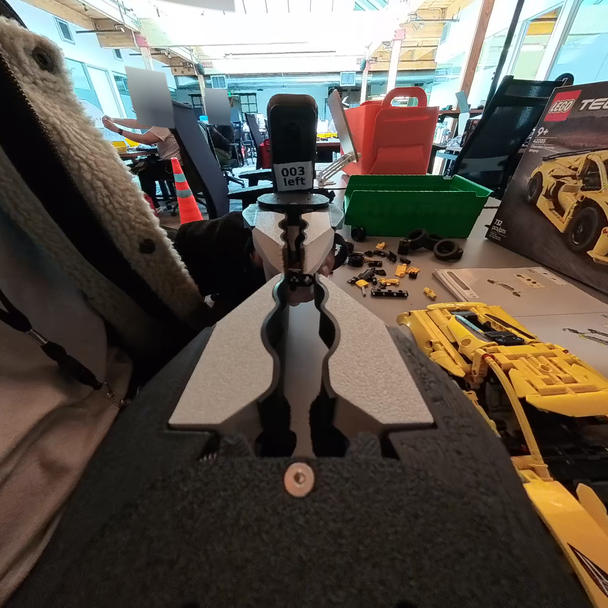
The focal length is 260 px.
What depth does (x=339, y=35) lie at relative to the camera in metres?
4.761

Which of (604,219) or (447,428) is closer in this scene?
(447,428)

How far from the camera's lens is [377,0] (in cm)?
459.1

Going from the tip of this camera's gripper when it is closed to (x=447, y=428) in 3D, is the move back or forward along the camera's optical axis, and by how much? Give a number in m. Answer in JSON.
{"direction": "back", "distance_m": 0.090}

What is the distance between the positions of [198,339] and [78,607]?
0.062m

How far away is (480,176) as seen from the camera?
5.304 ft

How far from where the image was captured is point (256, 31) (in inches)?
181.61

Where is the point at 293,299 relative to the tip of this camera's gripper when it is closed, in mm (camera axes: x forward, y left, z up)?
(126, 10, -10)

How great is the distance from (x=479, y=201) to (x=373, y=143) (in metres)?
0.612

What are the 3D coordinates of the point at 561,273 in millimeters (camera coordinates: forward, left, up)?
(438, -443, 52)

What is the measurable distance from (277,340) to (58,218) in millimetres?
224

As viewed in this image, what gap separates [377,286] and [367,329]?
1.119 feet

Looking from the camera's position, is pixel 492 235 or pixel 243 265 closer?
pixel 243 265

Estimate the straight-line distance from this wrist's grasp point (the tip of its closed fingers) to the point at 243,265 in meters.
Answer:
0.202

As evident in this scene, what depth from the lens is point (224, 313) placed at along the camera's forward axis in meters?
0.326

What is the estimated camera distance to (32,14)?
13.395 ft

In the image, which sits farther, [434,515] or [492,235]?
[492,235]

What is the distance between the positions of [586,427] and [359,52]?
698.2 centimetres

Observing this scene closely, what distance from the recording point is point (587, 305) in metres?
0.355

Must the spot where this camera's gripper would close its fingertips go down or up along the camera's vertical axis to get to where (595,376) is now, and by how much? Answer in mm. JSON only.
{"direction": "down", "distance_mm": 67}

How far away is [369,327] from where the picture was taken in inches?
3.70

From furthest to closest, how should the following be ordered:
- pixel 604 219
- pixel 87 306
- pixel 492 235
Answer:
pixel 492 235
pixel 604 219
pixel 87 306

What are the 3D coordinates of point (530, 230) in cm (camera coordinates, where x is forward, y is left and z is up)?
(47.9, -42.5, 13.8)

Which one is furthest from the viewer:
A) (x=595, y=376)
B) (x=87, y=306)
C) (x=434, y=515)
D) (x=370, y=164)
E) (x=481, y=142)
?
(x=481, y=142)

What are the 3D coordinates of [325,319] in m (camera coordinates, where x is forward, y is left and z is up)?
(0.104, -0.009, -0.007)

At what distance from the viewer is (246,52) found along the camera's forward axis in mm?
4947

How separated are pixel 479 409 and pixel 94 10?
786.2cm
